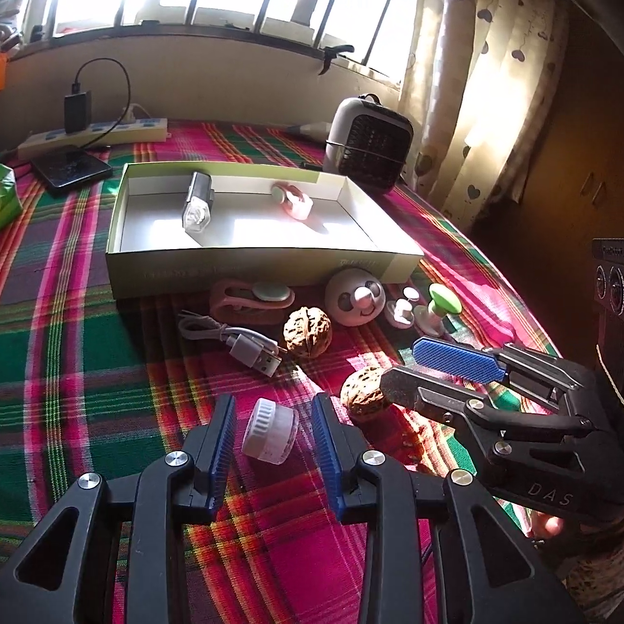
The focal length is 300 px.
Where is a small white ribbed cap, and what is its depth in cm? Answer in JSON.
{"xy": [270, 431], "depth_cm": 11.6}
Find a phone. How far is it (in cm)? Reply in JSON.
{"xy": [72, 166], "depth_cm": 25.9}
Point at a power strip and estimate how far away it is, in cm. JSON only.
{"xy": [96, 134], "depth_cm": 31.4}
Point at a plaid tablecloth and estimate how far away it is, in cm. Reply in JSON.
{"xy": [34, 360], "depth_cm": 12.8}
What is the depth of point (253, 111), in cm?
51.2
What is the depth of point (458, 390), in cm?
11.1
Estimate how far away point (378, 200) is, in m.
0.385
